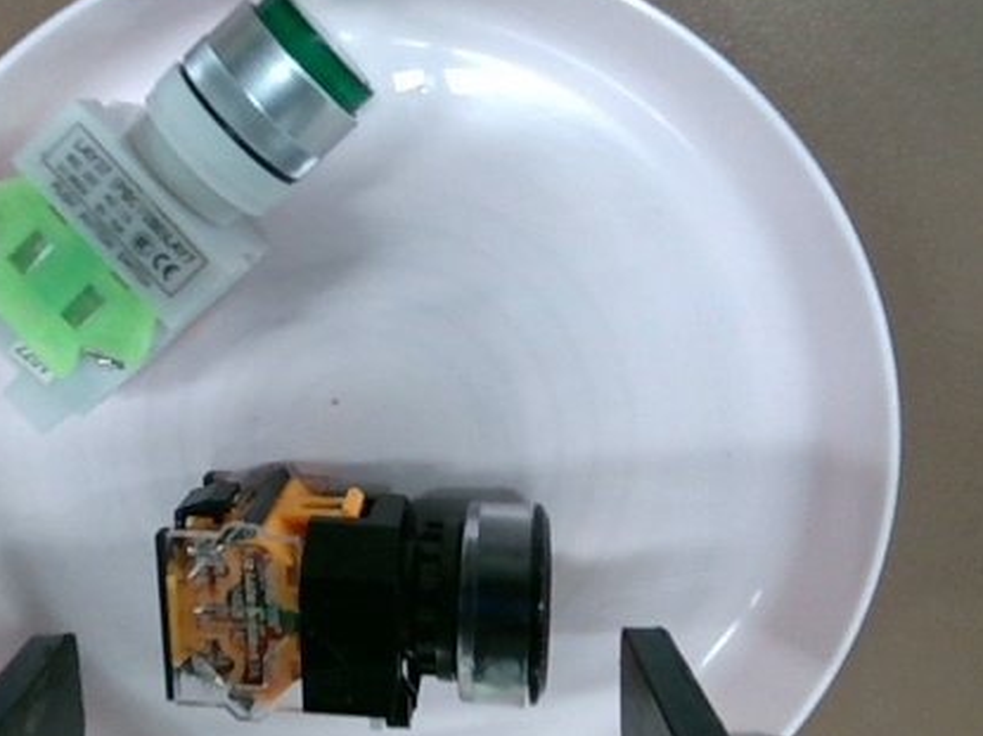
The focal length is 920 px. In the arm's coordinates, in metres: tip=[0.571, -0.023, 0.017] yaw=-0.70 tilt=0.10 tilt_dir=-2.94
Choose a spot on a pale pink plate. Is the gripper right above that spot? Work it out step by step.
Pale pink plate: at (595, 334)
Where the gripper would land: (349, 647)
Offset right in the picture ~ 0.045 m
Offset up in the picture ~ 0.054 m
Picture right, in the arm's axes = (cos(yaw), sin(yaw)) = (cos(-0.70), sin(-0.70)) = (0.765, -0.644)
Picture up, in the arm's axes = (-sin(yaw), cos(yaw)) = (0.644, 0.765)
Move = offset right * picture right + offset up * picture up = 0.045 * (0.765, -0.644) + 0.054 * (0.644, 0.765) = (0.069, 0.012) m
New position = tip + move = (0.571, -0.023) + (0.069, 0.012) = (0.640, -0.011) m
Distance to move = sqrt(0.069**2 + 0.012**2) = 0.070 m
Lined up (within 0.02 m)? 0.070 >= 0.02, so no
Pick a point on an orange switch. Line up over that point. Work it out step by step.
Orange switch: at (354, 595)
Where the gripper would land: (349, 647)
Offset right in the picture ~ 0.002 m
Offset up in the picture ~ 0.015 m
Picture right, in the arm's axes = (cos(yaw), sin(yaw)) = (cos(-0.70), sin(-0.70)) = (0.765, -0.644)
Picture up, in the arm's axes = (-sin(yaw), cos(yaw)) = (0.644, 0.765)
Move = offset right * picture right + offset up * picture up = 0.002 * (0.765, -0.644) + 0.015 * (0.644, 0.765) = (0.011, 0.010) m
New position = tip + move = (0.571, -0.023) + (0.011, 0.010) = (0.582, -0.013) m
Distance to move = sqrt(0.011**2 + 0.010**2) = 0.015 m
Lined up before moving (within 0.02 m)? 0.015 < 0.02, so yes
